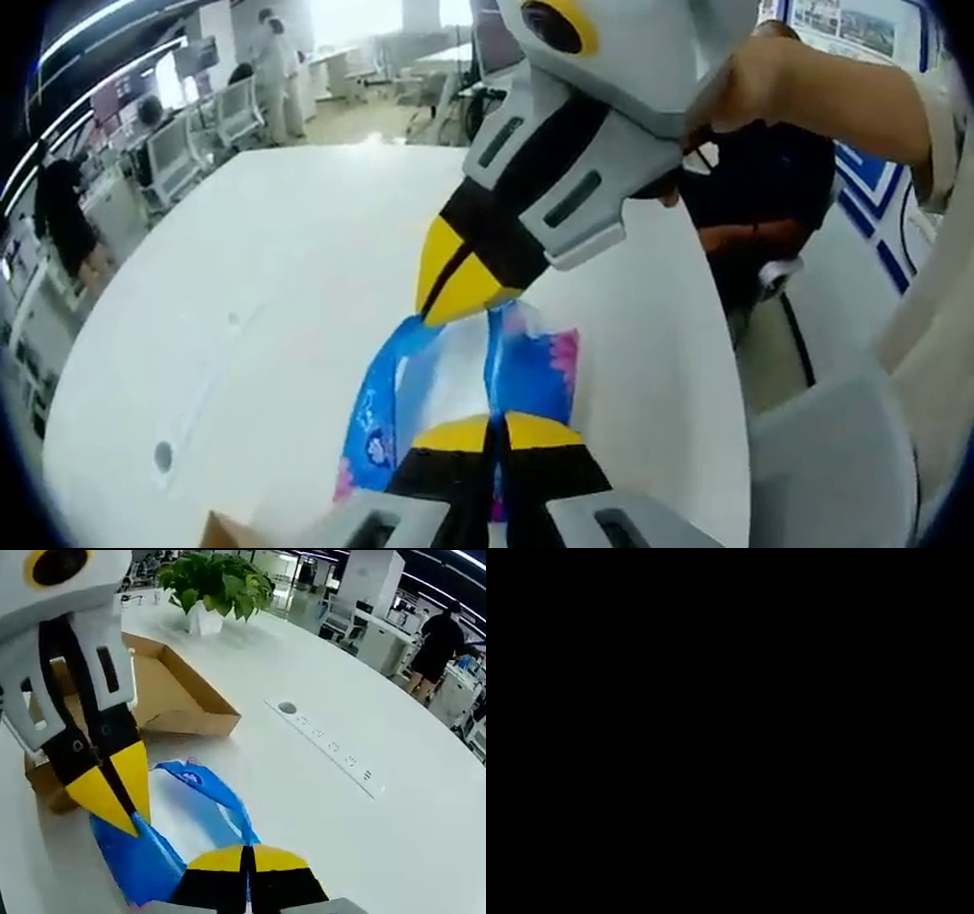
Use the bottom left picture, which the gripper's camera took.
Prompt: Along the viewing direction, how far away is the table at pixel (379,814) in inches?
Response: 12.1 in.

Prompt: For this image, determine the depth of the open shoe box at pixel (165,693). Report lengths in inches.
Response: 14.9 in.

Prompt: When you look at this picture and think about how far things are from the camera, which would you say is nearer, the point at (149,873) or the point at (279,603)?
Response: The point at (149,873).

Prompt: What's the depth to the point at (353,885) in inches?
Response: 8.6 in.

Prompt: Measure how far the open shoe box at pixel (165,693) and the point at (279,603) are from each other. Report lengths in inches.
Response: 223.0 in.

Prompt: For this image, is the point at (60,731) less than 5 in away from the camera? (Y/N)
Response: Y.

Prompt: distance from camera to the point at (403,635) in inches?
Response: 95.8 in.

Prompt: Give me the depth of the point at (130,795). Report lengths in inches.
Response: 4.2 in.

